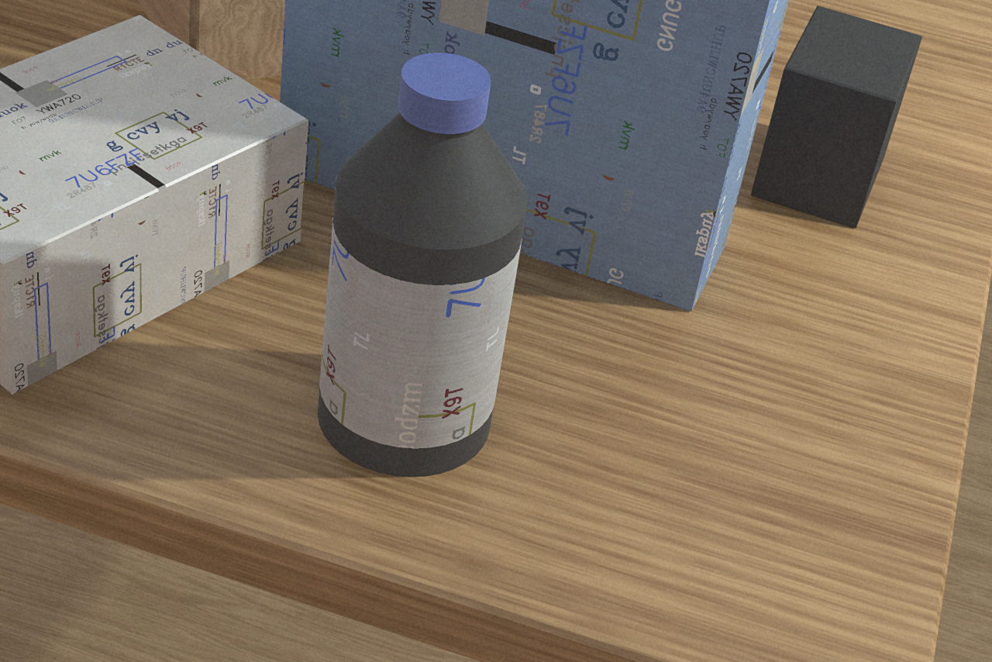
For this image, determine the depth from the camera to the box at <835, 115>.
Somewhere near 78.9 cm.
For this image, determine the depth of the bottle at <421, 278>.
Somewhere near 59.6 cm.
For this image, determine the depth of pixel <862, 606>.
Somewhere near 63.3 cm.
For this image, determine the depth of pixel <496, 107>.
Somewhere near 73.2 cm.
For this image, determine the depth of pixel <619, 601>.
Somewhere near 62.1 cm.
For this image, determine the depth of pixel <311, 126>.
Somewhere near 77.5 cm.
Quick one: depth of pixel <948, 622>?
Around 180.7 cm.
